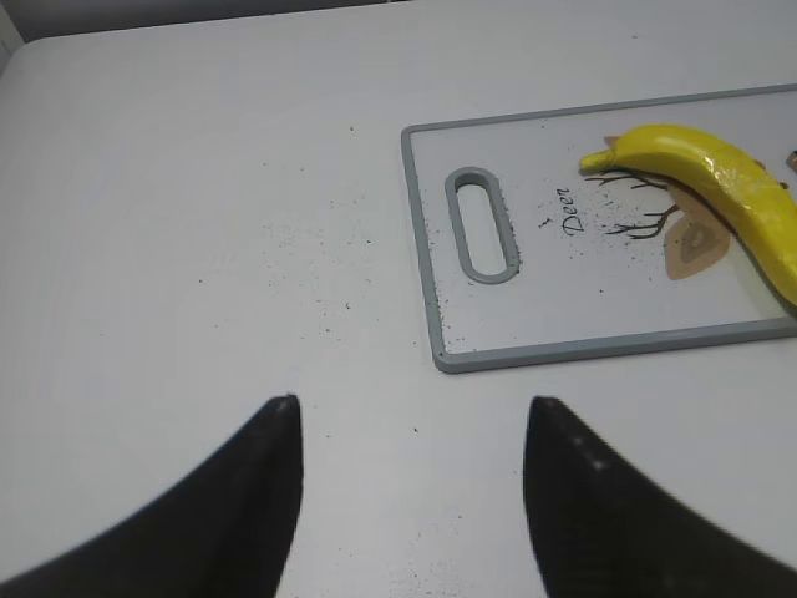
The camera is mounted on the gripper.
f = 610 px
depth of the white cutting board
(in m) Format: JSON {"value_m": 0.391}
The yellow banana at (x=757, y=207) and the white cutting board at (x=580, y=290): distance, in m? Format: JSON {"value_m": 0.121}
